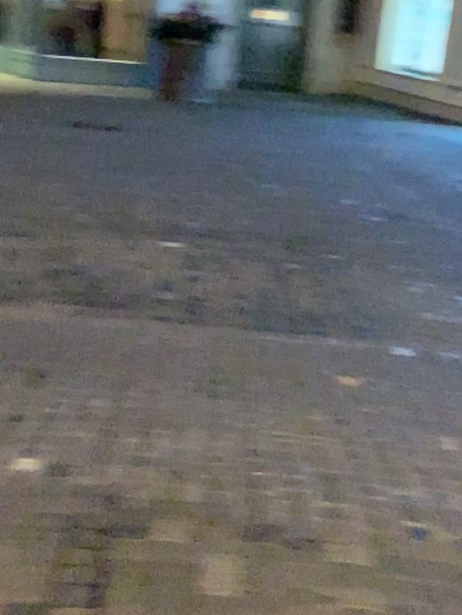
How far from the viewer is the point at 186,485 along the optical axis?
3.19m

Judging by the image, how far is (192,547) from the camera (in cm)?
286

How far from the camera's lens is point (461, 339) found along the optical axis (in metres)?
4.82

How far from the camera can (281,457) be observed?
11.3ft

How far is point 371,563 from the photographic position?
284cm
